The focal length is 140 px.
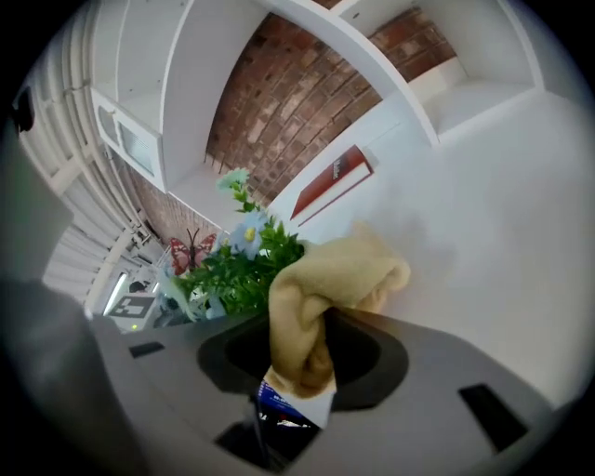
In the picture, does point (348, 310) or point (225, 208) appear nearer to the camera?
point (348, 310)

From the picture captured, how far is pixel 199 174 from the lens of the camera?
57.9 cm

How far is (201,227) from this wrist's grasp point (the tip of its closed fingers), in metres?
1.723

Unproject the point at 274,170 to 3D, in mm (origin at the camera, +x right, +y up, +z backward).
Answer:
(-132, 318, -642)

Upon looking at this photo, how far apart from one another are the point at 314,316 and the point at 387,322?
44 millimetres

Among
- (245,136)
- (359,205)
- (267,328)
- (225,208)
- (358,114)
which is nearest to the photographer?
(267,328)

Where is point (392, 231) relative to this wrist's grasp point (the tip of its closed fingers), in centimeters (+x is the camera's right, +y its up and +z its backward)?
(12.5, 5.8, -5.8)

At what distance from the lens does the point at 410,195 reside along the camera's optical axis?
166mm

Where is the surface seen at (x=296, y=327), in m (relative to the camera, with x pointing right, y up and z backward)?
(-0.004, -0.057, -0.077)

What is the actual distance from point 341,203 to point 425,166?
180 mm

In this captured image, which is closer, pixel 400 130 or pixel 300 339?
pixel 300 339

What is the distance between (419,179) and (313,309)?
0.226 meters

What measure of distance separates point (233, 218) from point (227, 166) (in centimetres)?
32.0

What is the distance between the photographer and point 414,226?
0.463ft

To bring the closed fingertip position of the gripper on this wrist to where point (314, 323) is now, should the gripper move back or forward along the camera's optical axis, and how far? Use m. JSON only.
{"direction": "back", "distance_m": 0.023}

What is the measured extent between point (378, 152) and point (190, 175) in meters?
0.783

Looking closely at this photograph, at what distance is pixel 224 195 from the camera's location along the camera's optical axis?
63.8 centimetres

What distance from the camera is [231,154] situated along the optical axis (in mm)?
617

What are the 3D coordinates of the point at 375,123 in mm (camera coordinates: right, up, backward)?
(215, 332, -319)

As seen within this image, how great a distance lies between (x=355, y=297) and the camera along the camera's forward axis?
8.6 centimetres

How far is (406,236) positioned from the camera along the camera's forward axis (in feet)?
0.471

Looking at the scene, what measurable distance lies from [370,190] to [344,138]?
0.859ft

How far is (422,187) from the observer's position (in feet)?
0.506

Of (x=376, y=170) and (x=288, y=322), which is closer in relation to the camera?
(x=288, y=322)

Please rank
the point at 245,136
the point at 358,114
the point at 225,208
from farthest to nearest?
the point at 225,208 → the point at 245,136 → the point at 358,114

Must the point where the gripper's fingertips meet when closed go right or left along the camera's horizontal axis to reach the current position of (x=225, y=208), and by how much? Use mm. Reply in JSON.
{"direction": "left", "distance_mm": 360}

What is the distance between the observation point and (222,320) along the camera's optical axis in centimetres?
6.4
